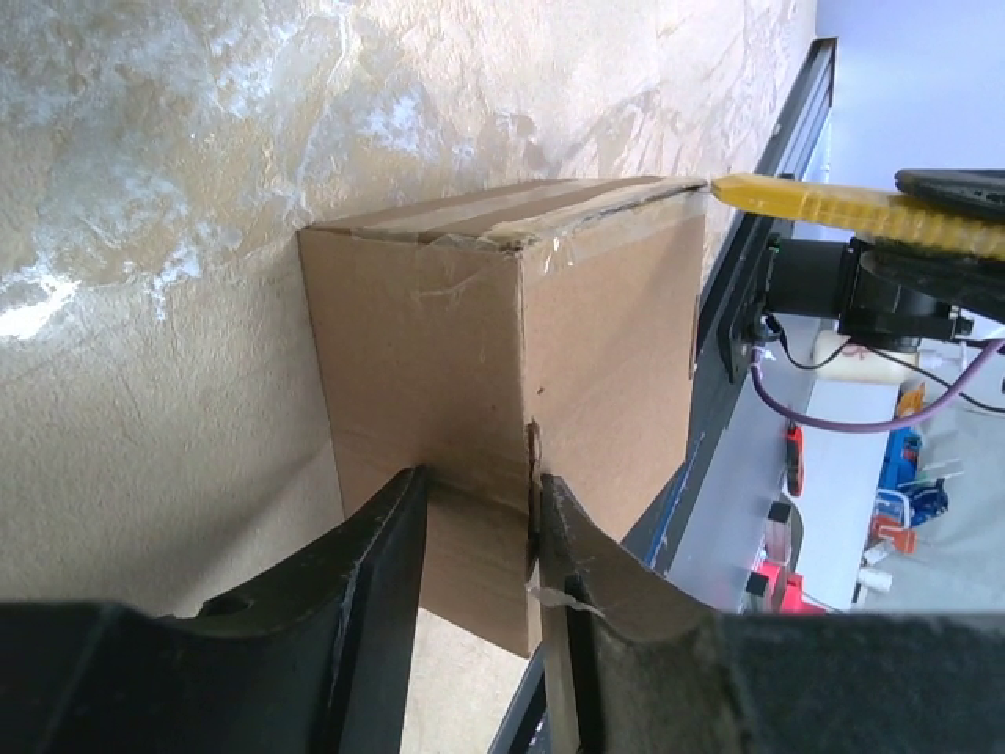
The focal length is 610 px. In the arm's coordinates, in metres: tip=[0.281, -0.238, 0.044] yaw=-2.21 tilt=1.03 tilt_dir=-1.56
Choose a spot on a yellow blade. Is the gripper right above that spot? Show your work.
Yellow blade: at (864, 211)
Going straight down, the gripper lands at: (364, 442)
Error right in the image ≈ 0.078 m
Error up in the image ≈ 0.064 m
Image right, in the arm's axes = (cos(yaw), sin(yaw)) = (cos(-2.21), sin(-2.21)) = (-0.597, -0.803)
Image up, in the arm's axes = (-sin(yaw), cos(yaw)) = (0.803, -0.597)
Move = error right × image right + error up × image up = 0.078 × (-0.597, -0.803) + 0.064 × (0.803, -0.597) = (0.005, -0.101) m
Goal = tip + move = (0.281, -0.238) + (0.005, -0.101) = (0.286, -0.339) m
Length of the move = √(0.005² + (-0.101)²) = 0.101 m
Lined up (within 0.02 m)? 0.101 ≥ 0.02, so no
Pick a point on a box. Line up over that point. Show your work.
Box: at (504, 330)
Going straight down, the gripper lands at: (364, 442)
Error right in the image ≈ -0.012 m, after correcting for the viewing angle (in raw pixels, the point is right of the landing spot)
Error up in the image ≈ 0.041 m
Image right, in the arm's axes = (cos(yaw), sin(yaw)) = (cos(-2.21), sin(-2.21)) = (-0.597, -0.803)
Image up, in the arm's axes = (-sin(yaw), cos(yaw)) = (0.803, -0.597)
Move = error right × image right + error up × image up = -0.012 × (-0.597, -0.803) + 0.041 × (0.803, -0.597) = (0.040, -0.015) m
Goal = tip + move = (0.281, -0.238) + (0.040, -0.015) = (0.321, -0.253) m
Length of the move = √(0.040² + (-0.015)²) = 0.043 m
Lined up before moving (within 0.02 m)? 0.043 ≥ 0.02, so no
